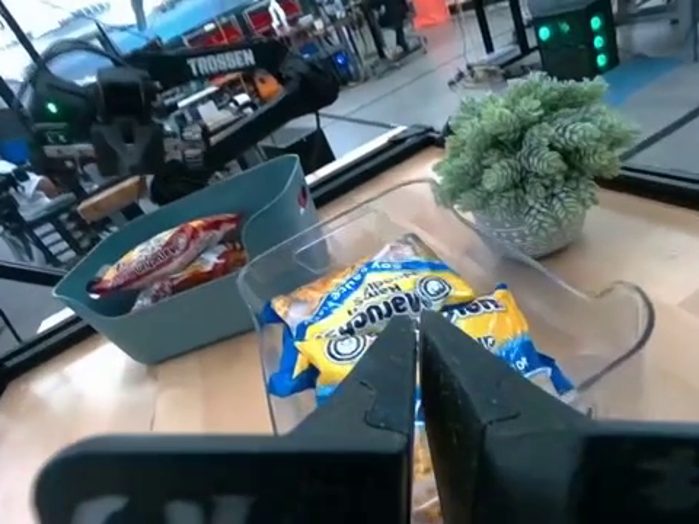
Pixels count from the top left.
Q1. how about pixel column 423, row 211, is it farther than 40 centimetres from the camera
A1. yep

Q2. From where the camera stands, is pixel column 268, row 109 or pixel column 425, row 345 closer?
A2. pixel column 425, row 345

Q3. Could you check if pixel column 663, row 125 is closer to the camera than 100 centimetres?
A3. nope

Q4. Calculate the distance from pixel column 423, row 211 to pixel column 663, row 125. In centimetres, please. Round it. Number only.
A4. 200

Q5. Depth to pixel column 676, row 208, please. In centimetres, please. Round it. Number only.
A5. 39

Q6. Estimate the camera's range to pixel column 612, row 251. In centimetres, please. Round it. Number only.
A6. 38

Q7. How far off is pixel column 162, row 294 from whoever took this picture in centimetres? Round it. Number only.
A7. 51

